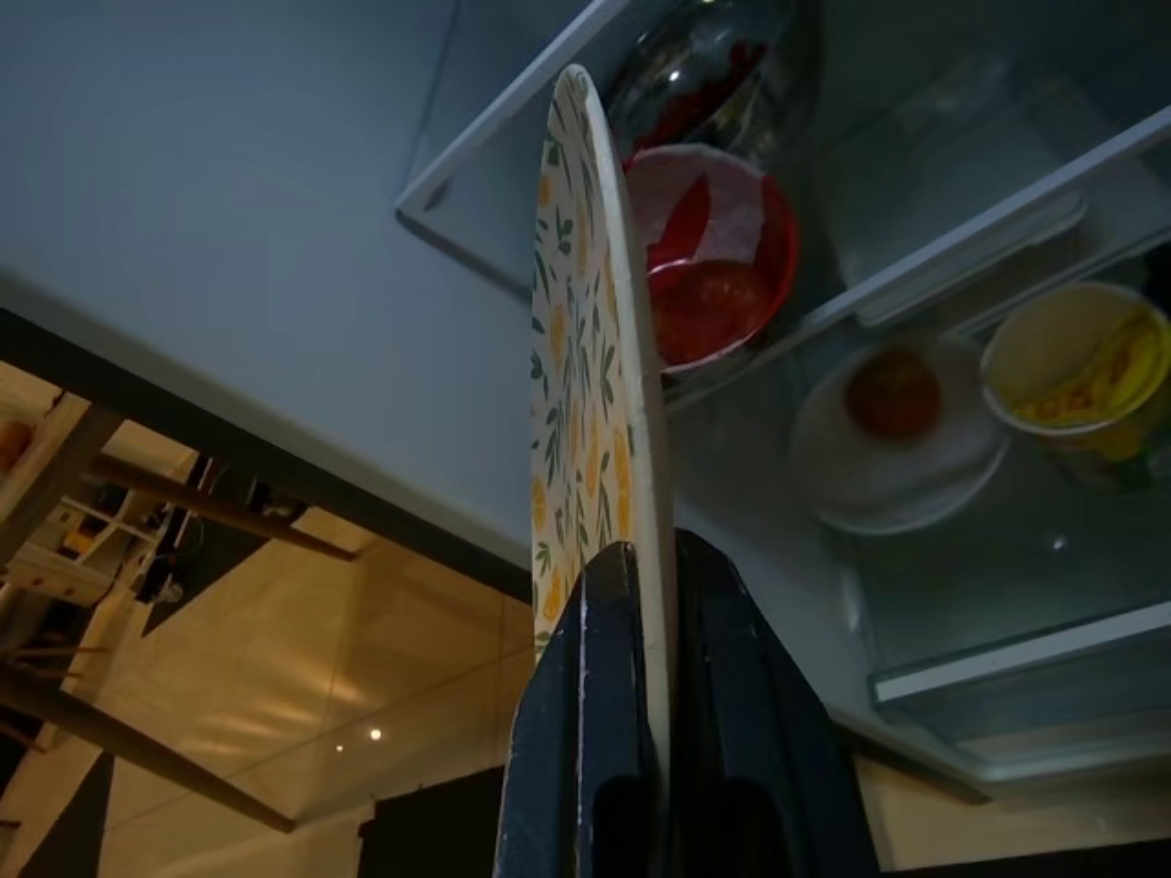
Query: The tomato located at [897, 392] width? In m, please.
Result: 0.062 m
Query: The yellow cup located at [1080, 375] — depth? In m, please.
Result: 0.393 m
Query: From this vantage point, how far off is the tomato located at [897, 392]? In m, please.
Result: 0.519 m
